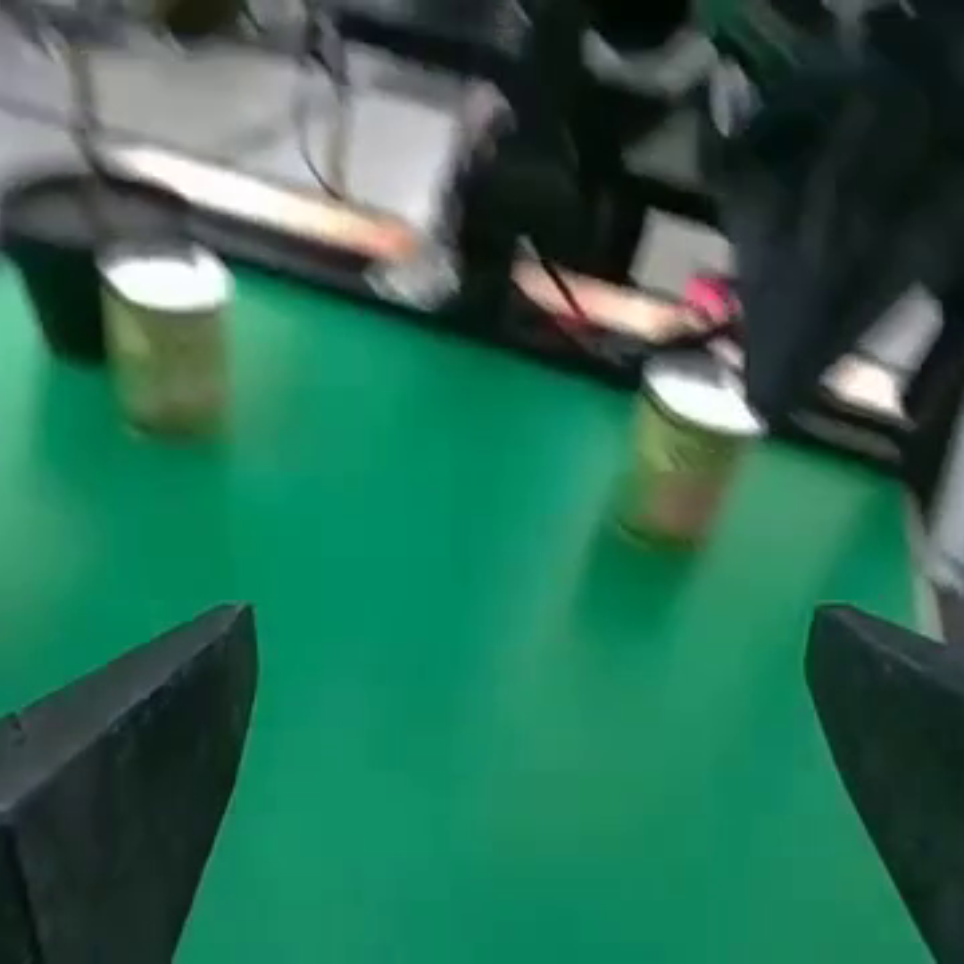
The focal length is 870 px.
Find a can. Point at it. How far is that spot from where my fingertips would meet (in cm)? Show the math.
Where the fingertips would meet: pixel (538, 642), depth ≈ 11.0 cm
Can: pixel (167, 282), depth ≈ 50.3 cm
Forward = object depth - fingertip depth = 50.3 - 11.0 = 39.3 cm
Right of the fingertips ≈ -17.9 cm
Down from the fingertips ≈ -14.0 cm
Total distance = sqrt(forward^2 + right^2 + down^2) = sqrt(39.3^2 + (-17.9)^2 + (-14.0)^2) = 45.4 cm
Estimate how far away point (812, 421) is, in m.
0.700
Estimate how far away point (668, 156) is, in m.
1.012
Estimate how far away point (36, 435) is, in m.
0.522
